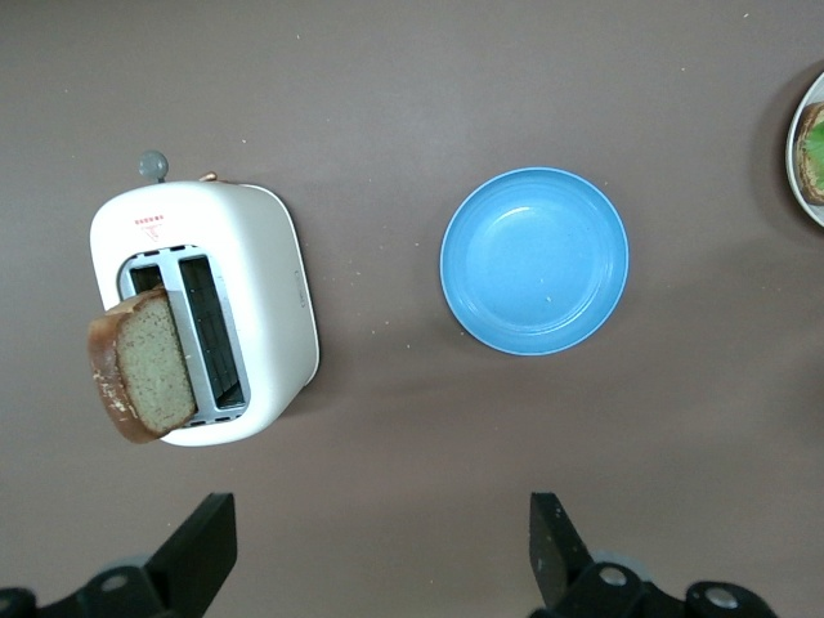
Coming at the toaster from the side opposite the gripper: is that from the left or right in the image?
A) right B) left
B
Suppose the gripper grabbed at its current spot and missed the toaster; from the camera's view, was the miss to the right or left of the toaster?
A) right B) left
A
